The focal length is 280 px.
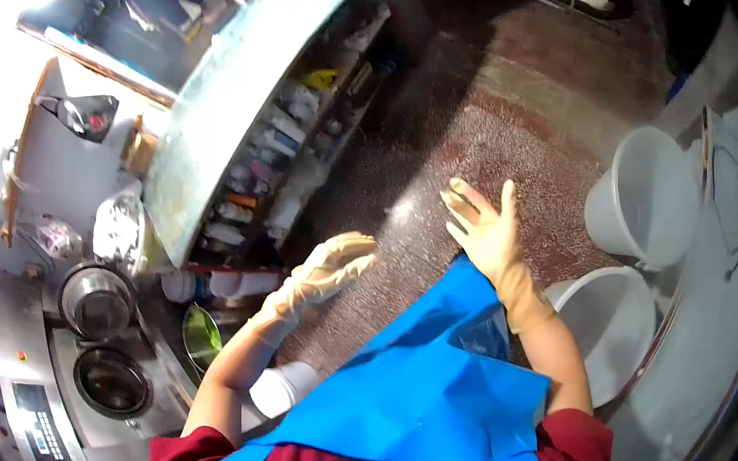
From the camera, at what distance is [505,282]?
0.370m

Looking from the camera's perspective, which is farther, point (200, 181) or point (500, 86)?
point (500, 86)

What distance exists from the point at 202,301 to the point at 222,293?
0.554 meters

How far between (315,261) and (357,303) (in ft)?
3.688

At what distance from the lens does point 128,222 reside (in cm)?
99.8

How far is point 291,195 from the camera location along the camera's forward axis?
4.323 ft

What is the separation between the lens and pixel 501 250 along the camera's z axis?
0.382m

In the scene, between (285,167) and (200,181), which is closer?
(200,181)

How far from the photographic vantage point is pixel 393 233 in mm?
1457

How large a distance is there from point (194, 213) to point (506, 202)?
1.005m

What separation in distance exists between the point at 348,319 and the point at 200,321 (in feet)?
3.221

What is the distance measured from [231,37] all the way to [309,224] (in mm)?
1093

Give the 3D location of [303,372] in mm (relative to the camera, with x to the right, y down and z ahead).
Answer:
(-342, 785, 1365)

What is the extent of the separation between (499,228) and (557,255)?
1061mm

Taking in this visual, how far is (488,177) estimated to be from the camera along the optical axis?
1306 millimetres

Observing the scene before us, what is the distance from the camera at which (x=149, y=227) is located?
133.6 centimetres

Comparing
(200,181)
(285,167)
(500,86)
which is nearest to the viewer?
(200,181)

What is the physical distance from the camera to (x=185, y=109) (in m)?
1.081

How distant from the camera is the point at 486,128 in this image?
4.387 ft

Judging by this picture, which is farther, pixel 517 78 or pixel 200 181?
pixel 517 78

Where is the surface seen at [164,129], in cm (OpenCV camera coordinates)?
(-111.3, -52.9, 114.8)

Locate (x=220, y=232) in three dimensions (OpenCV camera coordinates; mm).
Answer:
(-666, 20, 1137)

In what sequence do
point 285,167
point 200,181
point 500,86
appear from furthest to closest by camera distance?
point 500,86, point 285,167, point 200,181
